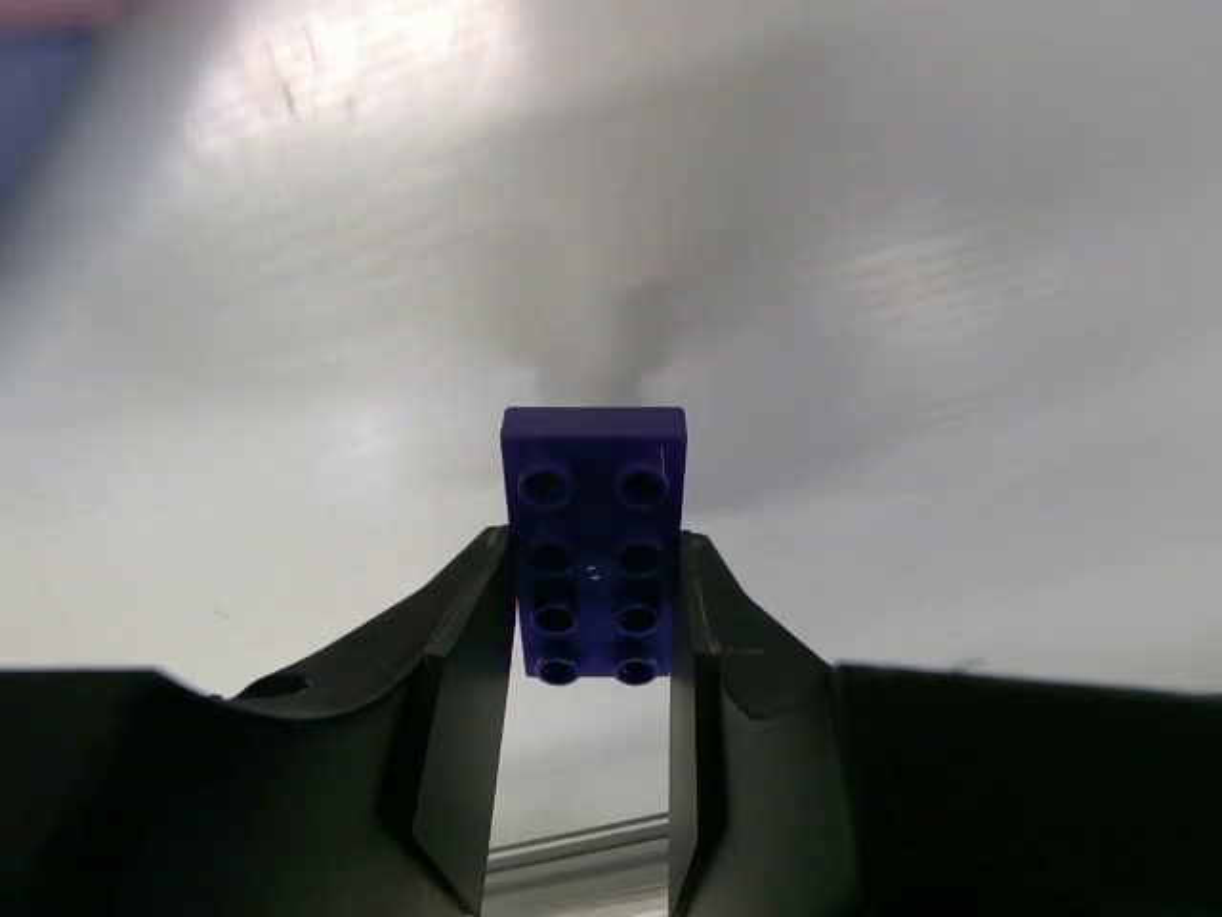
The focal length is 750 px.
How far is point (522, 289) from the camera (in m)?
0.164
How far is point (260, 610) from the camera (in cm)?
21.5
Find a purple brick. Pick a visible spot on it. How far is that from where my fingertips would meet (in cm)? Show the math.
Where the fingertips would meet: at (580, 549), depth ≈ 14.9 cm
Purple brick: at (592, 472), depth ≈ 12.7 cm
Forward = object depth - fingertip depth = 12.7 - 14.9 = -2.2 cm
Right of the fingertips ≈ 0.3 cm
Down from the fingertips ≈ -1.5 cm
Straight-line distance = sqrt(forward^2 + right^2 + down^2) = sqrt((-2.2)^2 + 0.3^2 + (-1.5)^2) = 2.7 cm
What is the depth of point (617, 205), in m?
0.154
